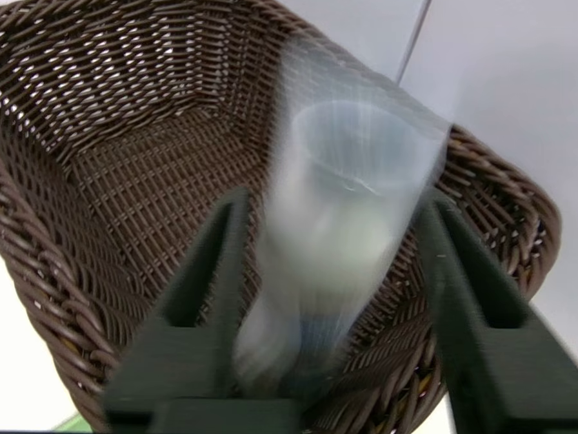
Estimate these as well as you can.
Find the depth of the spot at pixel 393,19.
a) 9.8 in
b) 4.4 in
c) 21.4 in
=> a
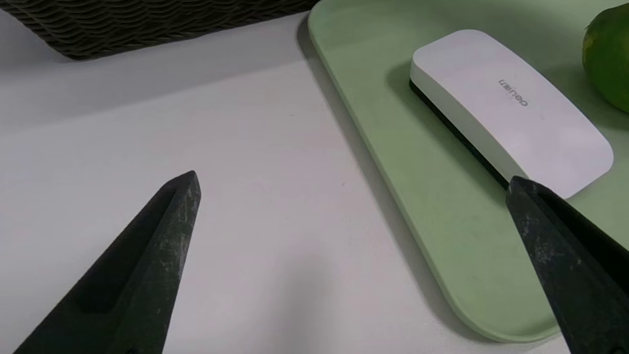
Find the depth of the spot at pixel 260,69.
a) 23.9 in
b) 11.7 in
=> b
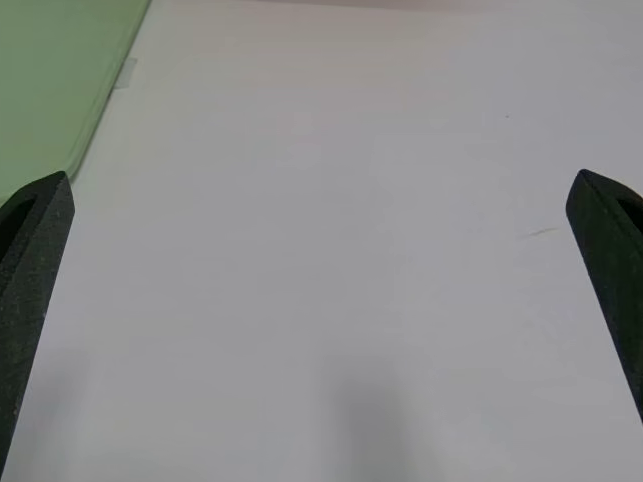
Find the depth of the spot at pixel 478,323.
a) 9.5 in
b) 6.0 in
=> a
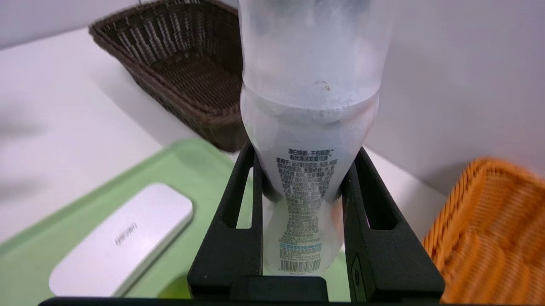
Find the depth of the spot at pixel 468,183.
a) 10.5 in
b) 5.3 in
=> a
